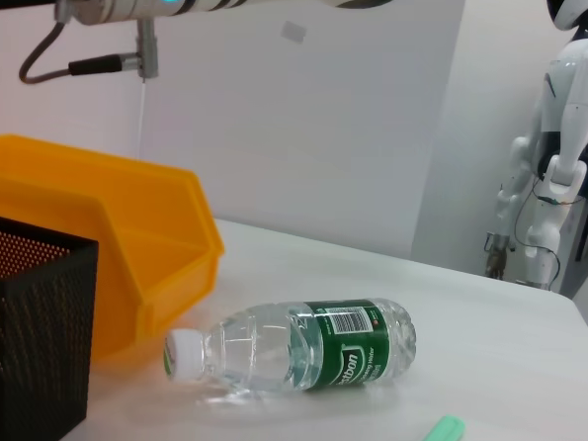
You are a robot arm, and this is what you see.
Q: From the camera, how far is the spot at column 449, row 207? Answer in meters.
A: 2.52 meters
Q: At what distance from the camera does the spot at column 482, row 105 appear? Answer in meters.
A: 2.40 meters
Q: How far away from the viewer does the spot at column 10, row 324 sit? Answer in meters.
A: 0.27 meters
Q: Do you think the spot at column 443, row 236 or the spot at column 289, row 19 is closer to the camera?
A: the spot at column 289, row 19
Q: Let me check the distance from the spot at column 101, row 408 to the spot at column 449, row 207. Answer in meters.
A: 2.29 meters
